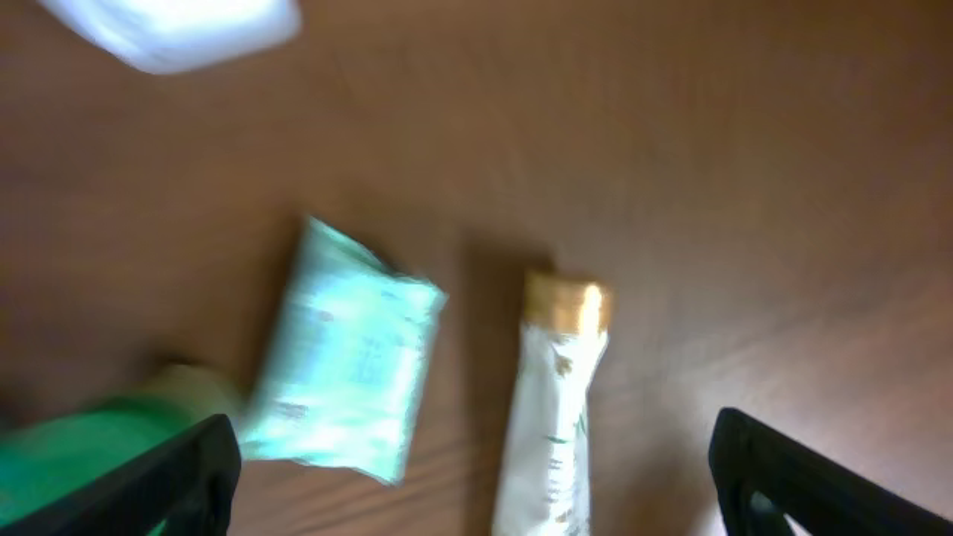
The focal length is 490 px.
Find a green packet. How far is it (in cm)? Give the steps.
Location: (335, 401)
Edge pixels: (319, 466), (370, 253)
Span in pixels = √((370 - 319)² + (466 - 253)²) = 219 px
True span ≈ 11.9 cm
Depth = focal length · true span / span in pixels = 490 · 11.9 / 219 = 26.6 cm
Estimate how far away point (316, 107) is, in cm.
27.4
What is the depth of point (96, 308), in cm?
25.2
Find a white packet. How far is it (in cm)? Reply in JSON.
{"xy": [544, 478], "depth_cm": 26.6}
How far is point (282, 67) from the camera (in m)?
0.270
